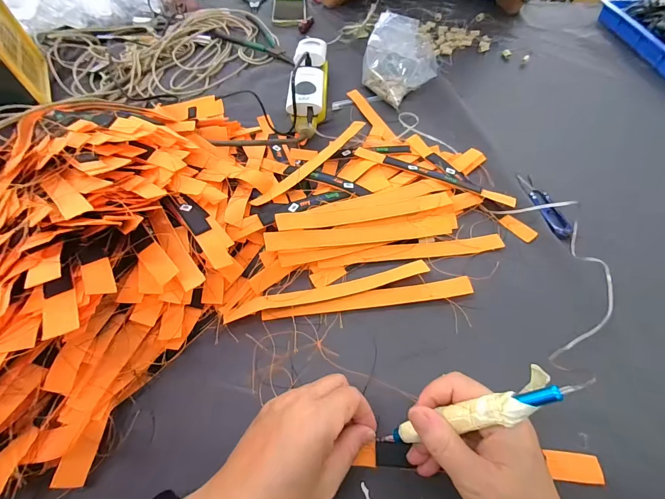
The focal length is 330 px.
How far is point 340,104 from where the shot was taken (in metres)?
0.57

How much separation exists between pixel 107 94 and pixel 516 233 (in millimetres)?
692

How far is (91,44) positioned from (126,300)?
0.64m

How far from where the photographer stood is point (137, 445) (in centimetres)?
26.9

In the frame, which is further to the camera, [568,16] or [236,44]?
[568,16]

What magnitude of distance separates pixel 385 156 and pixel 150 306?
349mm

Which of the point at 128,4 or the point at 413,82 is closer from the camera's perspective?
the point at 413,82

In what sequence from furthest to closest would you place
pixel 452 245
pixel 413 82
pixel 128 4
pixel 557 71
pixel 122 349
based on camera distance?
pixel 128 4 → pixel 557 71 → pixel 413 82 → pixel 452 245 → pixel 122 349

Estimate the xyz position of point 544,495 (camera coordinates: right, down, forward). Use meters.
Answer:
(0.133, 0.154, 0.205)

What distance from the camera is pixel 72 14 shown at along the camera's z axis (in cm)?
68.0

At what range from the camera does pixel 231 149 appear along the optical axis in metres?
0.49

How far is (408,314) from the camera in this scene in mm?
345

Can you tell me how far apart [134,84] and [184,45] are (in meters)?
0.15

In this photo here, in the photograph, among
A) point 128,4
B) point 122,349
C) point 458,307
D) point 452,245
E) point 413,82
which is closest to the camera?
point 122,349

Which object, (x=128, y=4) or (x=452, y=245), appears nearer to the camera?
(x=452, y=245)

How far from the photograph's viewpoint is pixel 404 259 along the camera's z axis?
386mm

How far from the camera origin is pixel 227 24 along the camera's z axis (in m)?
0.72

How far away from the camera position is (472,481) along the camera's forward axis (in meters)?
0.21

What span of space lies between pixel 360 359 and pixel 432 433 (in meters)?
0.11

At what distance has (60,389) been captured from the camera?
0.25 m

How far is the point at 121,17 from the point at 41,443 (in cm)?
84.8

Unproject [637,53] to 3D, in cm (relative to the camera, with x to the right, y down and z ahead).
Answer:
(61.8, -39.6, 66.3)

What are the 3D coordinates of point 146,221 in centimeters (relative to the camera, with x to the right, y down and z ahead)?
(-20.2, -3.1, 35.5)
